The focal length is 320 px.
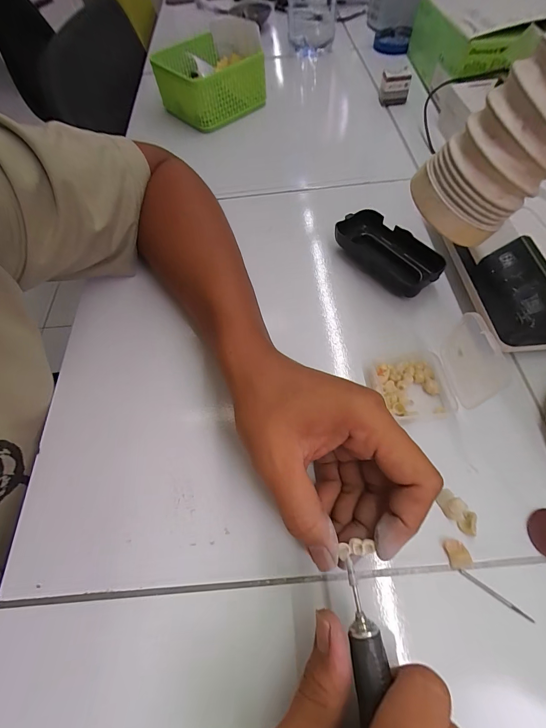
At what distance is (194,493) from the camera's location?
0.762 ft

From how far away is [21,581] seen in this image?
214 mm

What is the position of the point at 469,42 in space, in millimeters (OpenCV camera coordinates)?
(243, -397, 391)

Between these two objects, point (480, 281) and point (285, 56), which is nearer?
point (480, 281)

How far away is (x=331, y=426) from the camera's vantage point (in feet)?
0.578

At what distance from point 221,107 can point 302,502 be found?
563 millimetres

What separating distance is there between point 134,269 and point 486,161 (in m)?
0.310

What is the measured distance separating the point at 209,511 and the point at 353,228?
30.6 cm

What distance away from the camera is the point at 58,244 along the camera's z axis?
245 millimetres

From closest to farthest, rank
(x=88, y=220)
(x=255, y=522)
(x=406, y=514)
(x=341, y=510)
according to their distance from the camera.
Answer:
1. (x=406, y=514)
2. (x=341, y=510)
3. (x=255, y=522)
4. (x=88, y=220)

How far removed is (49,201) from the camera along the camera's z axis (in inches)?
8.95

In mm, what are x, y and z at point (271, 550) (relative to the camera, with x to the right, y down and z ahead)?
(-1, 126, 213)

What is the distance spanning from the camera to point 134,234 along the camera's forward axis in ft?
0.973

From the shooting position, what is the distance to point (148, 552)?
0.713 feet

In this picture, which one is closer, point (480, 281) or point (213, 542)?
point (213, 542)

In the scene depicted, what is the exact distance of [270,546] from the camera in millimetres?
214

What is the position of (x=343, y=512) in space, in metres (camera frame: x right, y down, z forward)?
(0.044, 0.094, 0.199)

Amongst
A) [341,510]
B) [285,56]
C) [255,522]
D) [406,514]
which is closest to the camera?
[406,514]

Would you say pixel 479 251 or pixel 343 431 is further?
pixel 479 251

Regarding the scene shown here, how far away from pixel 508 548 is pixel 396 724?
13.2cm

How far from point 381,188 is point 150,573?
462mm

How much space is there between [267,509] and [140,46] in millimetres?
1030

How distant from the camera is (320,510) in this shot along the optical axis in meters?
0.176
